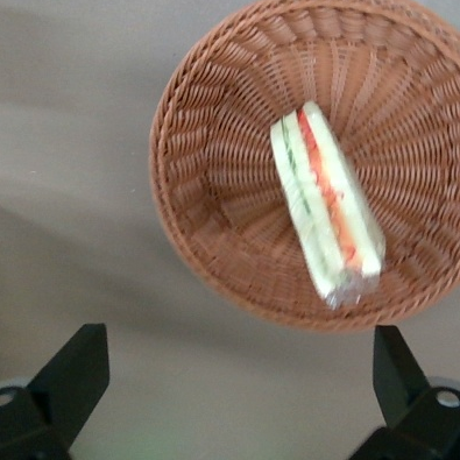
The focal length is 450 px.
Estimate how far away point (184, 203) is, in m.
0.401
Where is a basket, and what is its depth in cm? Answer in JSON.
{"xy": [206, 205], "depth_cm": 42.2}
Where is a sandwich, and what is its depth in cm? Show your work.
Position in the image: (326, 207)
Endpoints: (298, 111), (360, 297)
Size in the image = sqrt((360 - 298)**2 + (297 - 111)**2) = 196 px
Real size ~ 15.4 cm
Distance = focal length * real size / size in the image = 450 * 15.4 / 196 = 35.4 cm
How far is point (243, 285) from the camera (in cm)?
42.0
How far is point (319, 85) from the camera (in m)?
0.379
